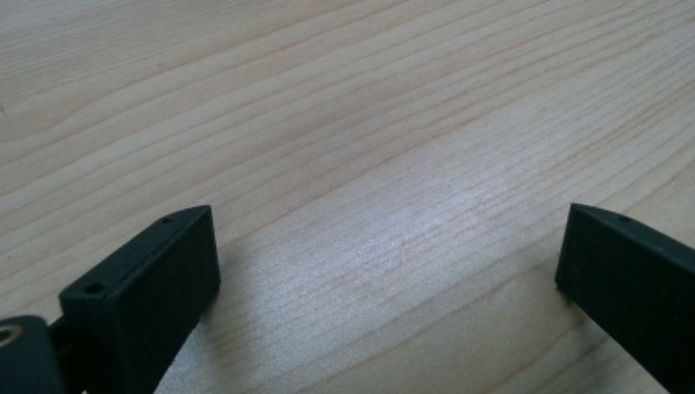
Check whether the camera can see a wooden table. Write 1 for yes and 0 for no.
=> 1
